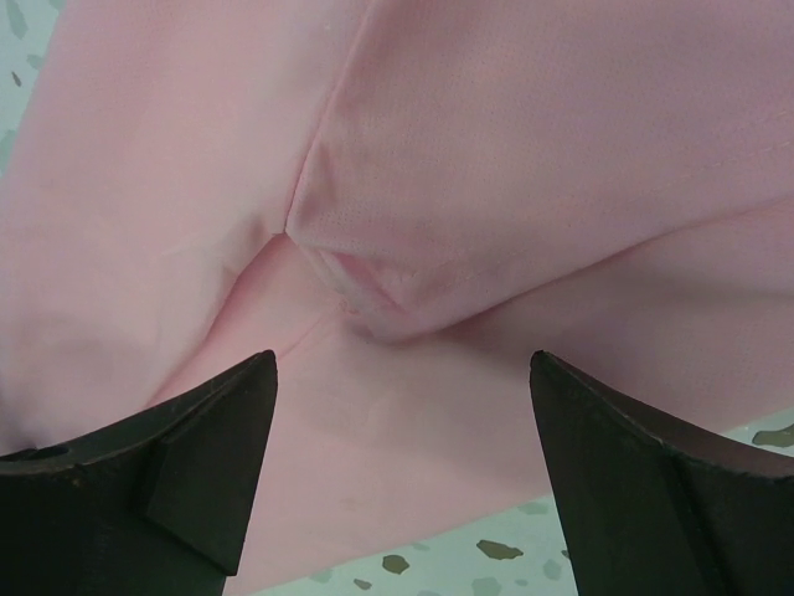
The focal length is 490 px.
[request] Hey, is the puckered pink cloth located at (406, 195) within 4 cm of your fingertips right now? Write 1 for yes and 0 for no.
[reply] 0
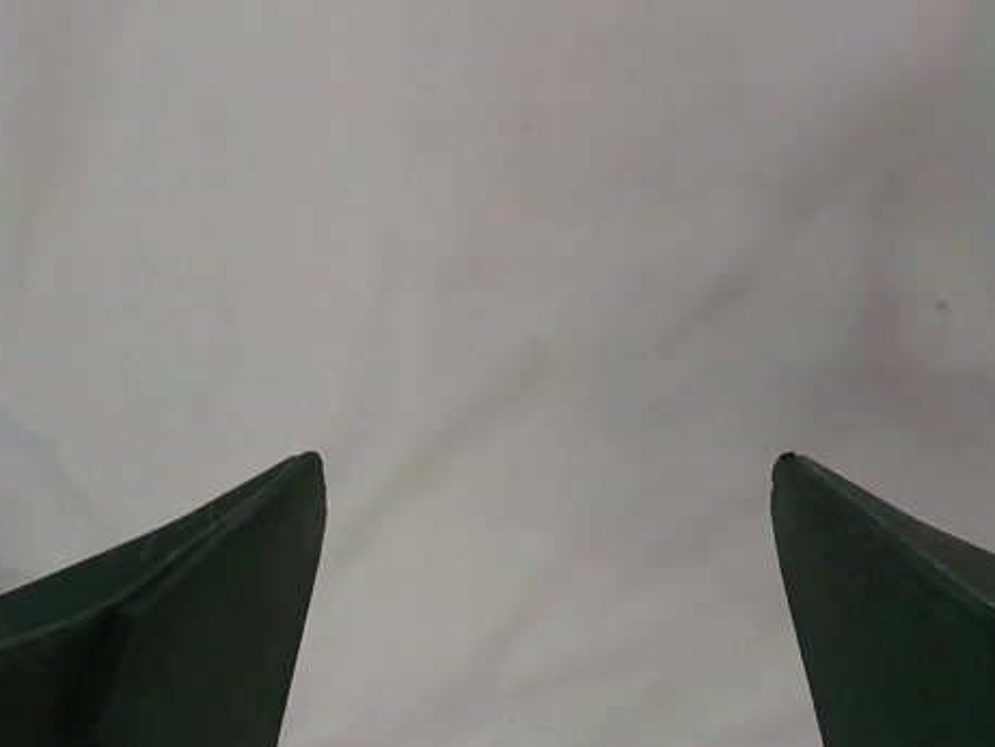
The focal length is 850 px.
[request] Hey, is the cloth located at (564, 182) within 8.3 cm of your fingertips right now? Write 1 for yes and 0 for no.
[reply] 0
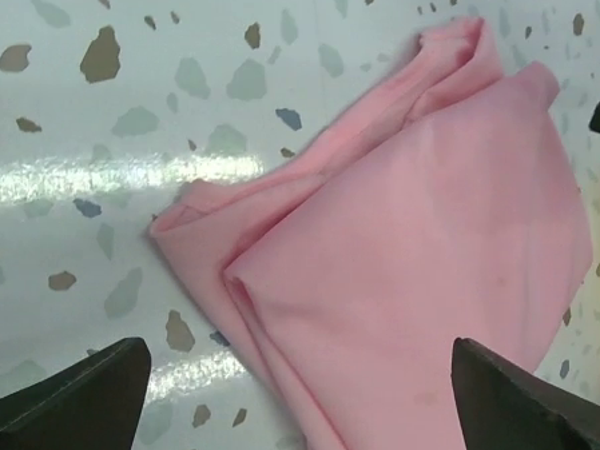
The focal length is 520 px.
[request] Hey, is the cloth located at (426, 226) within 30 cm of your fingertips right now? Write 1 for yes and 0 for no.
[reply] 1
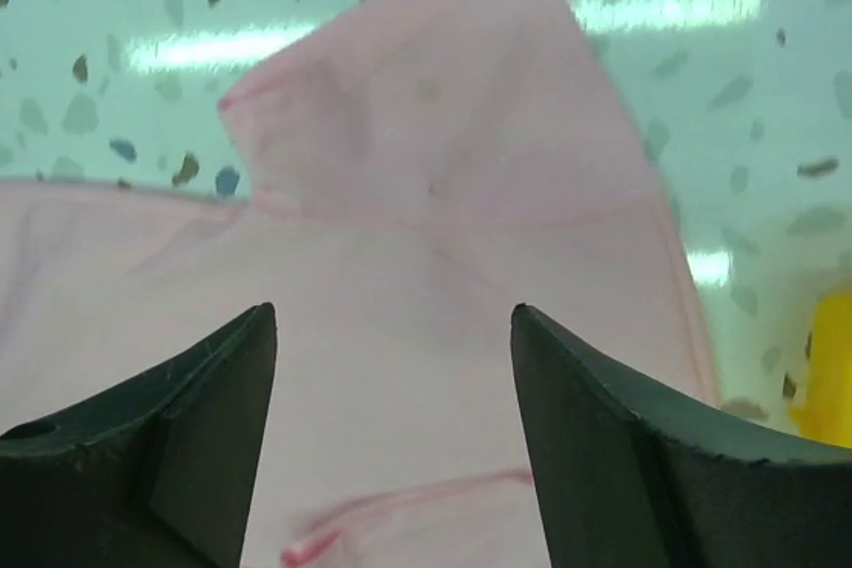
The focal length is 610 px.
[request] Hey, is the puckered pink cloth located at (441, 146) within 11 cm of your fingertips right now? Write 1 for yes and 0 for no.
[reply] 0
